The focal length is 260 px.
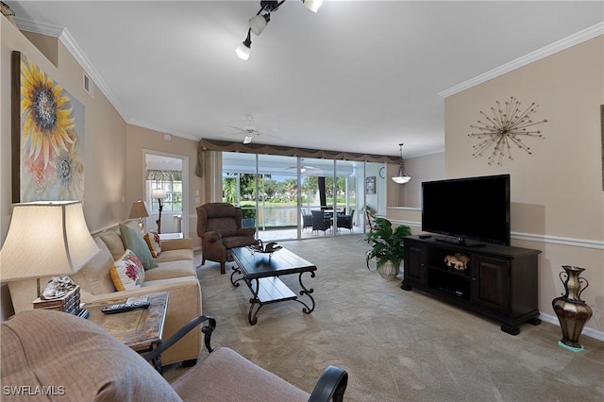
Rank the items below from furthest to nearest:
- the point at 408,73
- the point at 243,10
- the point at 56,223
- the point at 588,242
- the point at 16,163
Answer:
the point at 408,73, the point at 588,242, the point at 243,10, the point at 16,163, the point at 56,223

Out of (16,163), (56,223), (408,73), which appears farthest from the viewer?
(408,73)

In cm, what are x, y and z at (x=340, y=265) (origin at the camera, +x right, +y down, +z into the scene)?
(68, 114, 468)

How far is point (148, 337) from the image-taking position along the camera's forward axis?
123 centimetres

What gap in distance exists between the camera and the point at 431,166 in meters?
7.81

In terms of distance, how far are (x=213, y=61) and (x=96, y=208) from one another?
2.10 metres

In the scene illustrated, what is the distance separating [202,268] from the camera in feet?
14.8

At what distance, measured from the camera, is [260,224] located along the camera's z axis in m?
7.55

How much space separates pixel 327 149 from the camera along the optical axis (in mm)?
7484

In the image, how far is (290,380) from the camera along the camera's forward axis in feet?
5.79

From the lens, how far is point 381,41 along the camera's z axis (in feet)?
7.47

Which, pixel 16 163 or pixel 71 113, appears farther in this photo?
pixel 71 113

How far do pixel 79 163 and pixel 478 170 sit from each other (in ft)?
13.5

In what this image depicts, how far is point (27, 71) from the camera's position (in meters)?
1.59

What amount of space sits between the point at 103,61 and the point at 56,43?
0.51 m

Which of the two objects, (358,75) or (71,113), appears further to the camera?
(358,75)

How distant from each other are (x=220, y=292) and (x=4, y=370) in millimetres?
3023

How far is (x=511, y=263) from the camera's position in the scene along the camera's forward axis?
2346 millimetres

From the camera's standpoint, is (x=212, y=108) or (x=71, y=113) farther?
(x=212, y=108)

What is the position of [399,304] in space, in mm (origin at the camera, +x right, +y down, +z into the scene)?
(1108, 1172, 3000)

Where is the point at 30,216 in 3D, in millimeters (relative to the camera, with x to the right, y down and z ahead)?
(-1184, 68, 1154)

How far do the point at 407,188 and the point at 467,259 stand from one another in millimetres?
6122

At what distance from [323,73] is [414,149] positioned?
18.0ft
